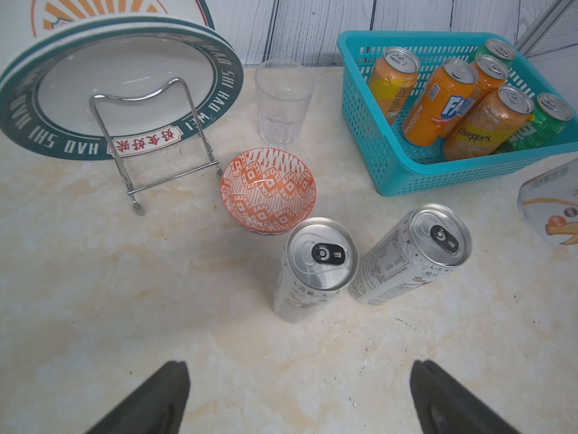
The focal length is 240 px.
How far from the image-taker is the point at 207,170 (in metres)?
0.36

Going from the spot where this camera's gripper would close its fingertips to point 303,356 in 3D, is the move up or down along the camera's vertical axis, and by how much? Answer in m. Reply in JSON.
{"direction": "down", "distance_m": 0.090}

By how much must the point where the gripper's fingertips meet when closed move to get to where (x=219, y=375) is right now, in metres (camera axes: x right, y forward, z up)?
(-0.074, 0.153, -0.098)

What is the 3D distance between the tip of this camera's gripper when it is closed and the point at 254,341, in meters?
0.19

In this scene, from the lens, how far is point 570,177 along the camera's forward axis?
1.074 ft

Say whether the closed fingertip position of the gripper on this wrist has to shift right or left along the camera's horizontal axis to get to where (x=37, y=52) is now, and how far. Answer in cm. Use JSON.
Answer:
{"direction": "left", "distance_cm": 13.9}

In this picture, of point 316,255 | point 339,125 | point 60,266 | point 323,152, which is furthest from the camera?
point 339,125

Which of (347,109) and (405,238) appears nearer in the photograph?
(405,238)

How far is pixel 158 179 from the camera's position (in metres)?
0.34

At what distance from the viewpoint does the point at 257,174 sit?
13.16 inches

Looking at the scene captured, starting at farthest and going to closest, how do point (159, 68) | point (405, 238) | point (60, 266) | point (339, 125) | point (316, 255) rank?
1. point (339, 125)
2. point (60, 266)
3. point (159, 68)
4. point (405, 238)
5. point (316, 255)

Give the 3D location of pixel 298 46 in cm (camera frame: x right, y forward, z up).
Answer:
(2.1, 49.5, 31.4)

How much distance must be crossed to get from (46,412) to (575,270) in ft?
2.29

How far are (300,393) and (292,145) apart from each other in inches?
12.66

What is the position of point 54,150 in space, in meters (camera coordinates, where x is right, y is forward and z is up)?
(-0.216, 0.231, 0.057)

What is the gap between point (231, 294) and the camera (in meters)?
0.28

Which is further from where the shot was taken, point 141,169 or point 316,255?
point 141,169

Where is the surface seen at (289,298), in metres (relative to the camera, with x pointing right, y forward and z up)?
(0.001, 0.196, -0.063)

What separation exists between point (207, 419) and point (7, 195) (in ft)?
1.12

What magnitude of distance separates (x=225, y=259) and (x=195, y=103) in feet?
0.57

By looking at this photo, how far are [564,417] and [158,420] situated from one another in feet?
1.48

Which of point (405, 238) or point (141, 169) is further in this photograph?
point (141, 169)

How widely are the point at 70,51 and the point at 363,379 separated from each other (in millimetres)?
355

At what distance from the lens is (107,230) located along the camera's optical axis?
0.30 meters

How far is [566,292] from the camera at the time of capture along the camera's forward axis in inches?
13.84

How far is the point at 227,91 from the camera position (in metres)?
0.28

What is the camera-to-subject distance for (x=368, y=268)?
0.844 feet
